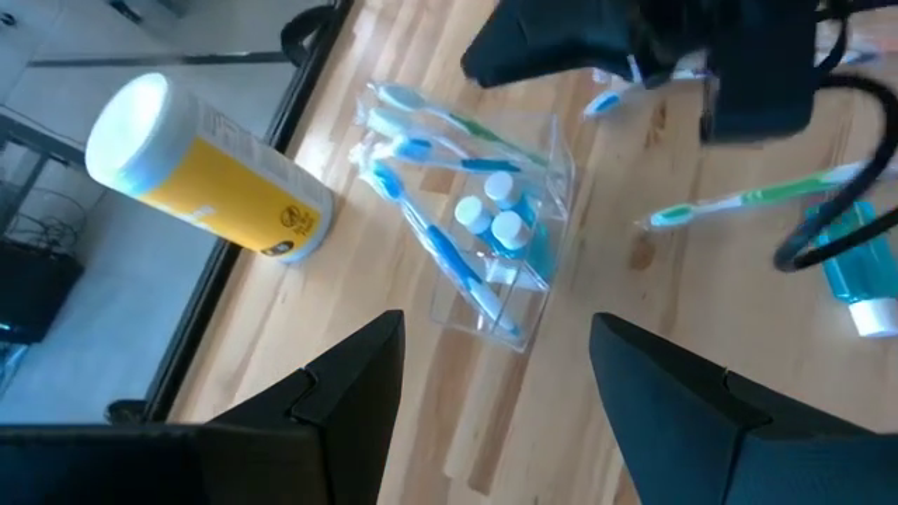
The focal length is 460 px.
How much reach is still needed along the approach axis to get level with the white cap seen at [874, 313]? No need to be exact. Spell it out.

Fifteen centimetres

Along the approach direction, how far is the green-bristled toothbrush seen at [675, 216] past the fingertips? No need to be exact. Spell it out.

Twenty-four centimetres

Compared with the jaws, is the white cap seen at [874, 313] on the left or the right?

Right

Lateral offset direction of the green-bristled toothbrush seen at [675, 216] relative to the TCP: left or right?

Right

